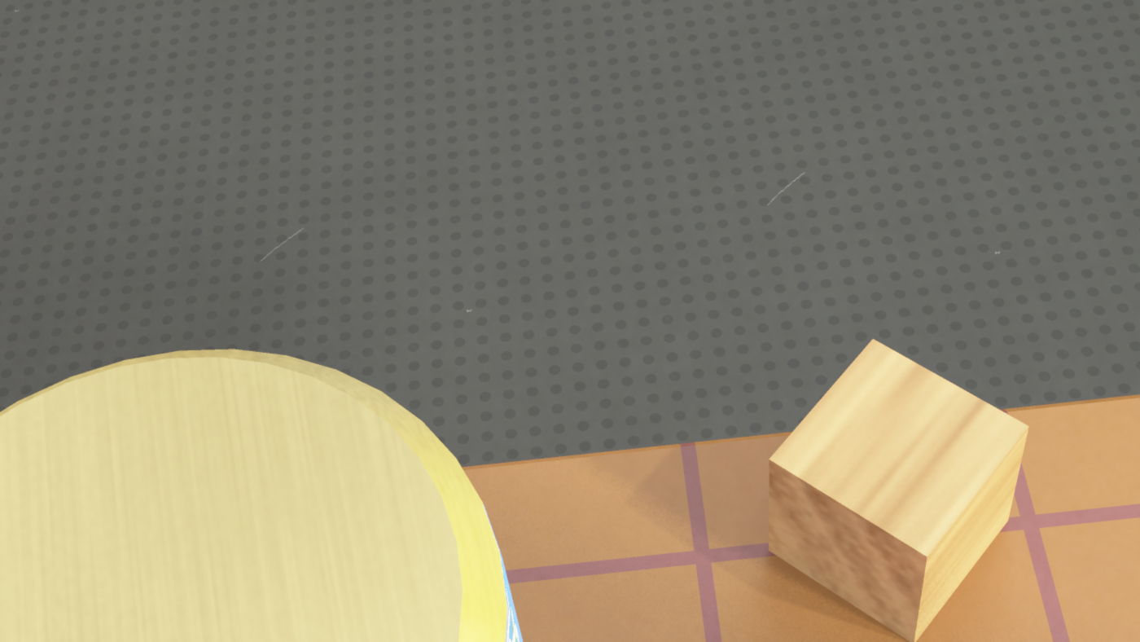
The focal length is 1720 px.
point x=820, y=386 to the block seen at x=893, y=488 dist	827 mm
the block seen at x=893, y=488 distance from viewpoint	268 mm
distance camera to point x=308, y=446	185 mm
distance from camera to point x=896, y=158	1197 mm
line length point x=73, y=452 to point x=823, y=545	136 mm
